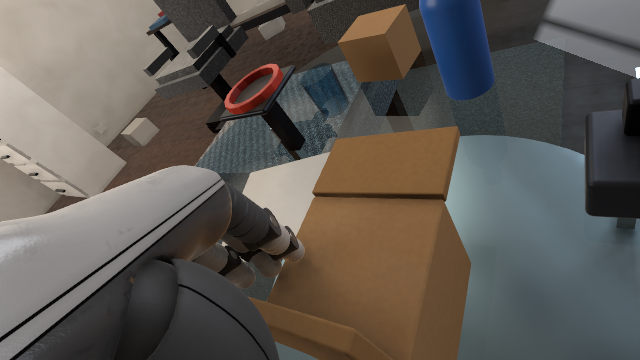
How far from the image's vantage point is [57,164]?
2.95 metres

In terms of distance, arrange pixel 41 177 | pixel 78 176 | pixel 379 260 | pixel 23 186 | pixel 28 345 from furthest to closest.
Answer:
pixel 23 186
pixel 41 177
pixel 78 176
pixel 379 260
pixel 28 345

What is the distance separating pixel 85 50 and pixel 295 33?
8.864 ft

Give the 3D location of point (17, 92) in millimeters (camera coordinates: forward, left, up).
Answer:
(2735, 2500, 723)

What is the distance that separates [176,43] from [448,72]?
5.39 metres

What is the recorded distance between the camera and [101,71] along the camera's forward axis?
4.16 m

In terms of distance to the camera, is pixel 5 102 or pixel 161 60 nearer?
pixel 161 60

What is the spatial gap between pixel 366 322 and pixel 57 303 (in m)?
0.19

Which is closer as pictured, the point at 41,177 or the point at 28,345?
the point at 28,345

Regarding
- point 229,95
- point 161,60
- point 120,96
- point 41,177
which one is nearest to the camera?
point 229,95

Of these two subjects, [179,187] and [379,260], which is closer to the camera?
[179,187]

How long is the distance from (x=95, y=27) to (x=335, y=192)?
5083 millimetres

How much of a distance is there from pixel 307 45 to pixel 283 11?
1.958 feet

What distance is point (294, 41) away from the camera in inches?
125.28

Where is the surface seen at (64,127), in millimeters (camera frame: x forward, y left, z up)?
(2986, 2305, 474)

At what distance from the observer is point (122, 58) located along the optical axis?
435.0 centimetres

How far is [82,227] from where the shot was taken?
0.08 meters

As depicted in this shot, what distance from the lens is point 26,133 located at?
109.47 inches

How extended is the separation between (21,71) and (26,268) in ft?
15.91

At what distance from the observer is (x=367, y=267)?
25.2 cm

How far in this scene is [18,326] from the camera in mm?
63

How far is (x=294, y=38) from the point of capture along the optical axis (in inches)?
127.41

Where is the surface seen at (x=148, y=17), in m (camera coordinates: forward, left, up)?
(4.612, 2.390, 2.264)
